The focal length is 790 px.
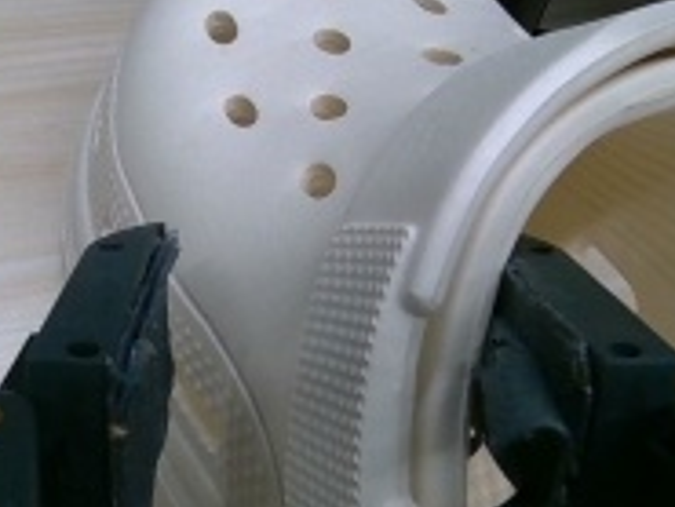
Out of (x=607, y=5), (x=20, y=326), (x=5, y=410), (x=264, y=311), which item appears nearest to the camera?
(x=5, y=410)

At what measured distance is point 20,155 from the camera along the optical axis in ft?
0.69

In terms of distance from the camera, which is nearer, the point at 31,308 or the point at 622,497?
the point at 622,497

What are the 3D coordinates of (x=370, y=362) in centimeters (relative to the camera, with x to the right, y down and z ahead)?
(0.3, 1.2, 8.7)

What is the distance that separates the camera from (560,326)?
0.08 metres

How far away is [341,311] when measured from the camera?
0.273 ft

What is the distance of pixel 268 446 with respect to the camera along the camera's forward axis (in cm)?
10.8

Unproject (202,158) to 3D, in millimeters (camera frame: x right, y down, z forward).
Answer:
(-24, -17, 140)

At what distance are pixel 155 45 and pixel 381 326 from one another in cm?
10.1

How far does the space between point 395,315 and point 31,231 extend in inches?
5.61

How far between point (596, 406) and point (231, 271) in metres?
0.06

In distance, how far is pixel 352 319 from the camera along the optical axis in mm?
82

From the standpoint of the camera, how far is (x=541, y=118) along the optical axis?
83 mm

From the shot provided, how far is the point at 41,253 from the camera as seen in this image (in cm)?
19.2

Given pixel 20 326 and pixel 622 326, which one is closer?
pixel 622 326

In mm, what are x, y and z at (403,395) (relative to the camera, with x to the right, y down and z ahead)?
(6, 15, 82)

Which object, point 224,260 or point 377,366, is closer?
point 377,366

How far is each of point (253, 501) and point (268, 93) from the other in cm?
7.5

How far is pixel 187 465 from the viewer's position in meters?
0.13

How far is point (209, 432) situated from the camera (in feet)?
0.41

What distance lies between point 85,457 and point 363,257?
0.111 ft

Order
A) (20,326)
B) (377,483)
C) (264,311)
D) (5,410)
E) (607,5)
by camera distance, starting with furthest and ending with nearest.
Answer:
(607,5) → (20,326) → (264,311) → (377,483) → (5,410)

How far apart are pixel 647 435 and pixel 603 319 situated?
0.01 metres
